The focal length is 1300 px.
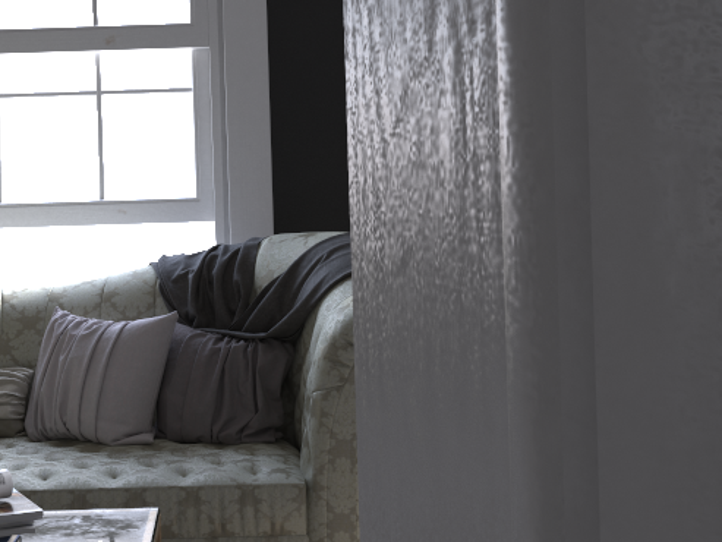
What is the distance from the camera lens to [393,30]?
0.26 m

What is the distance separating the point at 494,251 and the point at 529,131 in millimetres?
29

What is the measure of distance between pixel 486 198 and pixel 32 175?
208 inches

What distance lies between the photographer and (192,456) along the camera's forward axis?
13.6 feet

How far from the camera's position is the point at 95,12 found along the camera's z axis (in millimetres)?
5236

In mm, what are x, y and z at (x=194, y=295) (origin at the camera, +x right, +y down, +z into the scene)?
(-598, 87, 4633)

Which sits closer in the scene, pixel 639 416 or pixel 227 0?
pixel 639 416

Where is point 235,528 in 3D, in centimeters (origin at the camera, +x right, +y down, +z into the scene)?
(-37, 75, 381)

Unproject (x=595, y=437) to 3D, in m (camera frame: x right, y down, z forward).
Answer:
(0.03, 0.02, 0.20)

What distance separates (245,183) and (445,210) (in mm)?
5079

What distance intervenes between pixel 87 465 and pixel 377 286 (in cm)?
390

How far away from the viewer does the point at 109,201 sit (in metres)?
5.31

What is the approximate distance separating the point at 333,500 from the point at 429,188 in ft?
12.0

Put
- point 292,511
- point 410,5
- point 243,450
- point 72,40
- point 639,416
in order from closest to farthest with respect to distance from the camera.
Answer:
1. point 639,416
2. point 410,5
3. point 292,511
4. point 243,450
5. point 72,40

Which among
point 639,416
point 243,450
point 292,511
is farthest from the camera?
point 243,450

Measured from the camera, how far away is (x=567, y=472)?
199 millimetres

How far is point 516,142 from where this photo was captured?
0.20 m

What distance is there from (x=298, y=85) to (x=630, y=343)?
530 centimetres

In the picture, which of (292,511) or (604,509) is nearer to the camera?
(604,509)

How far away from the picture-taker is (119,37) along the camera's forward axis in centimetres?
523

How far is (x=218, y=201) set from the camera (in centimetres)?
530

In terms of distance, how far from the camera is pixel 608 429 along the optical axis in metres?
0.20

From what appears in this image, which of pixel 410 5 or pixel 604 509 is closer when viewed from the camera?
pixel 604 509
